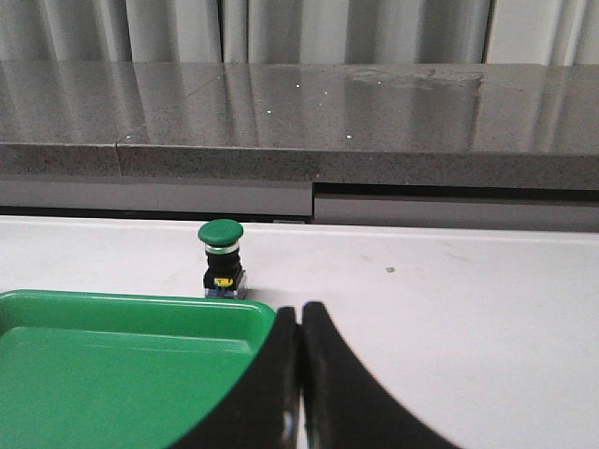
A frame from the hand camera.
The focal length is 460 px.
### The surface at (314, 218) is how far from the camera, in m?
0.568 meters

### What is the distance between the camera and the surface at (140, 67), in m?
0.976 meters

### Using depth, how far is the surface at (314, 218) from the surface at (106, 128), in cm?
28.8 centimeters

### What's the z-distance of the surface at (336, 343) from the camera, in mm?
91 millimeters

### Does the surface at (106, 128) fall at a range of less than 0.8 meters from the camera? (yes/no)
yes

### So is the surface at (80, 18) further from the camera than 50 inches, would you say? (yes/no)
no

